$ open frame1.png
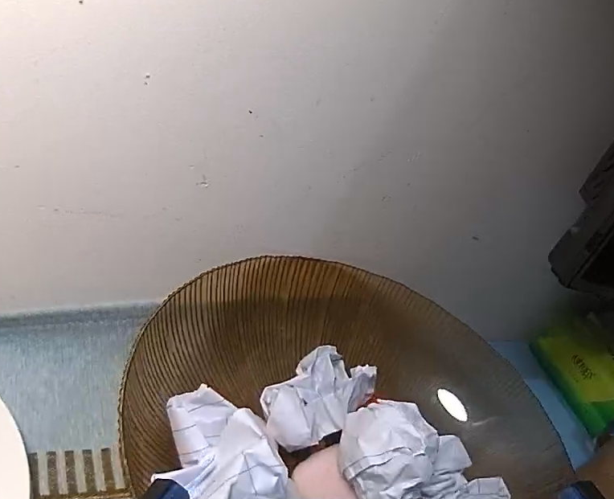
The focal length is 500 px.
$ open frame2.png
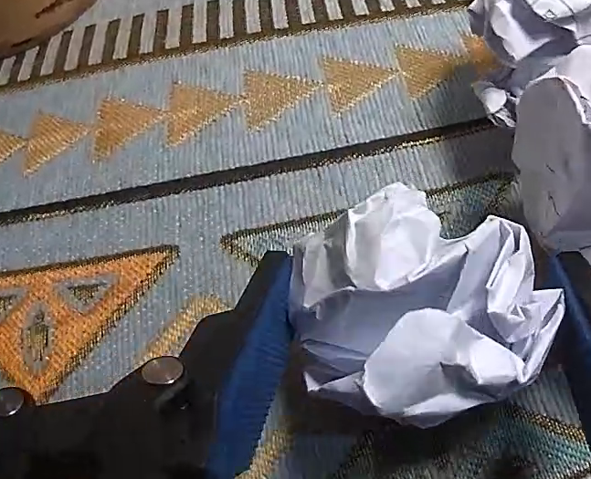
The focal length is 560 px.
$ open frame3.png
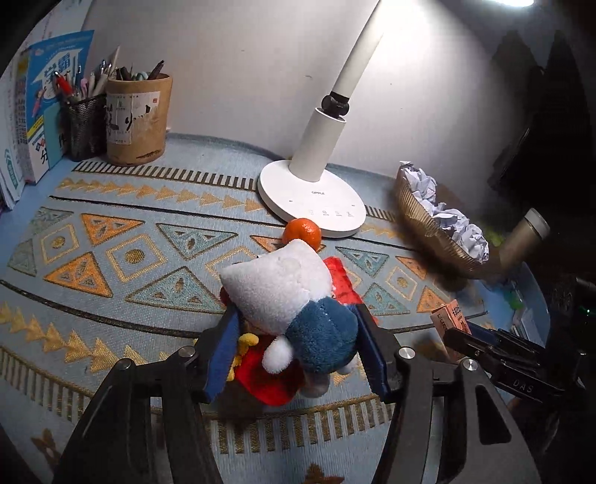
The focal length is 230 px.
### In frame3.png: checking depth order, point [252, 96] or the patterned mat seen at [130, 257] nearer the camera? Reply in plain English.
The patterned mat seen at [130, 257], it seems.

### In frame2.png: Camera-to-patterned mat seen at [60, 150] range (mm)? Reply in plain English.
It's roughly 179 mm from the lens.

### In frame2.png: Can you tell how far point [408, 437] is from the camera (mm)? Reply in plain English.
Its depth is about 128 mm.

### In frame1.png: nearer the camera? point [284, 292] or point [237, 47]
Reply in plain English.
Closer: point [237, 47]

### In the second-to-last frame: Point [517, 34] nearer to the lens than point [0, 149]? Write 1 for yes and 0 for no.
1

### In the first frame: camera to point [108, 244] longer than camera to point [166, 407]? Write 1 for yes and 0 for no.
1

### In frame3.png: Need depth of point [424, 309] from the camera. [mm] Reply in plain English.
Around 254 mm.

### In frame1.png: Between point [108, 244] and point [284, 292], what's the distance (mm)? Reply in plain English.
Just about 121 mm.

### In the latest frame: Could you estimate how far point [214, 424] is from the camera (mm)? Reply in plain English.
Close to 111 mm.

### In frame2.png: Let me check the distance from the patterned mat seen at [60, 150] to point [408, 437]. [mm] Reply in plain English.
Around 140 mm.

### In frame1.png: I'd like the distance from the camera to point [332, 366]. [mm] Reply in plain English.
I'd say 287 mm.

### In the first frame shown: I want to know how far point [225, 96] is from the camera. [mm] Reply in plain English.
Somewhere near 237 mm.

